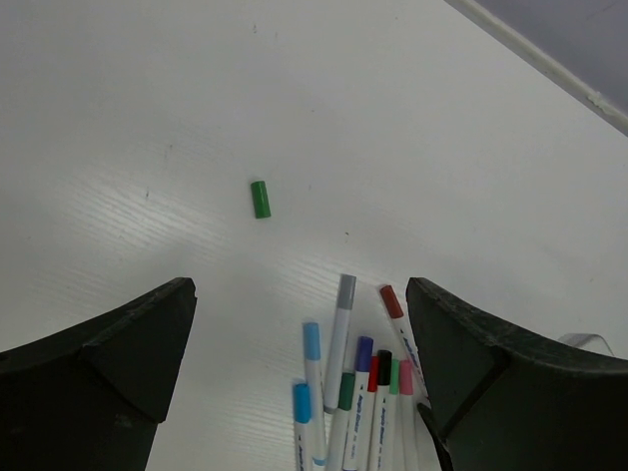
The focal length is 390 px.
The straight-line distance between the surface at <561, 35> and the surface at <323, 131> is 0.30 m.
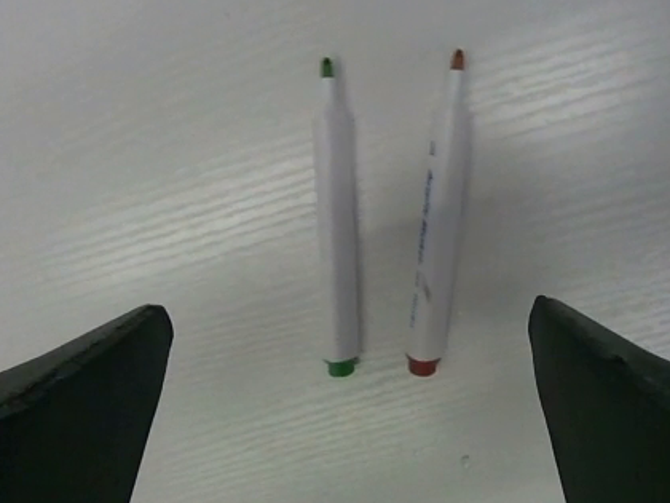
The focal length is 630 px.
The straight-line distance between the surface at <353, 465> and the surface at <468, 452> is 0.04 m.
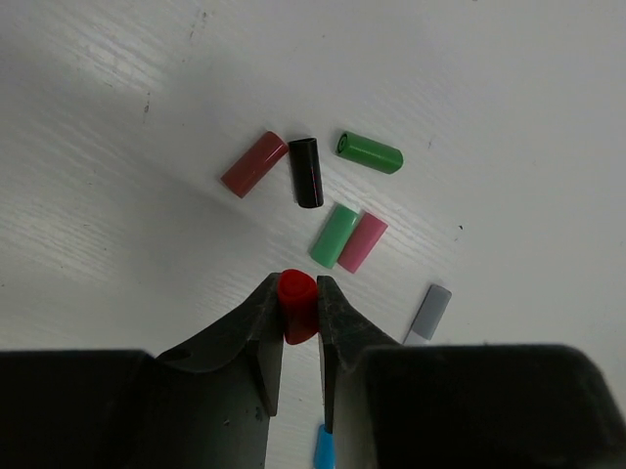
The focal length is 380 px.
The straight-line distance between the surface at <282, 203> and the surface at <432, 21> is 0.11 m.
